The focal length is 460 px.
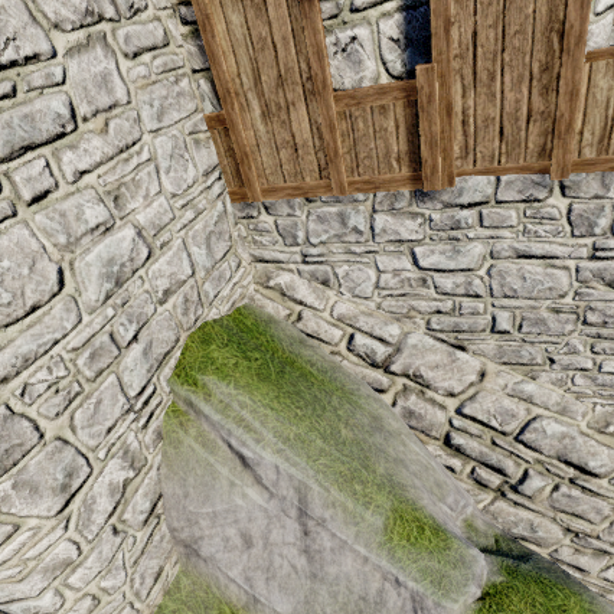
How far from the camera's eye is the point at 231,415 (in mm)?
4329

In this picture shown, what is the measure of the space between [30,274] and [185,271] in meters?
1.71

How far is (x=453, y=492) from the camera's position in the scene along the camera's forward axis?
5560 millimetres

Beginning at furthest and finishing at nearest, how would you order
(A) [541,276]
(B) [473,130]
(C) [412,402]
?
(C) [412,402]
(A) [541,276]
(B) [473,130]

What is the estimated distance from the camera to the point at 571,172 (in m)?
4.17

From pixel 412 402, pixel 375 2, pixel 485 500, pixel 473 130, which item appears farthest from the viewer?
pixel 485 500

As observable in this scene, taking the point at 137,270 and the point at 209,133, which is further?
the point at 209,133

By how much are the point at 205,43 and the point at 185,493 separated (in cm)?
430

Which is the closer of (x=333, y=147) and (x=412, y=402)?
(x=333, y=147)

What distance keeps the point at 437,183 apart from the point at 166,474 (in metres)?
3.82

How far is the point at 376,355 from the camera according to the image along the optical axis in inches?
231

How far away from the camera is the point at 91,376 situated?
354 cm

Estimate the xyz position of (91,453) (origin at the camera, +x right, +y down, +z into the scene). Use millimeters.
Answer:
(-1698, 1149, 3554)

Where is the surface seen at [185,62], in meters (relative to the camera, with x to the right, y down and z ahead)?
(-1.22, -2.42, 4.55)

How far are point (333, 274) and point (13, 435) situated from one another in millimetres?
3717

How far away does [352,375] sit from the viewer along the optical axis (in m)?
5.64

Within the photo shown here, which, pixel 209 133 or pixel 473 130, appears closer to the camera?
pixel 473 130

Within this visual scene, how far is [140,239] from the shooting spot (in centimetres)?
402

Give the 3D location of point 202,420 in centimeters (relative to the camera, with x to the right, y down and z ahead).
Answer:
(-101, 109, 440)

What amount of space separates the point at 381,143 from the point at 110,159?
8.14ft

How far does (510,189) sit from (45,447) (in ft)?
14.7

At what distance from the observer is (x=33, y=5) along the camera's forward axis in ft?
9.91

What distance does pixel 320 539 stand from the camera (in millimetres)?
4384
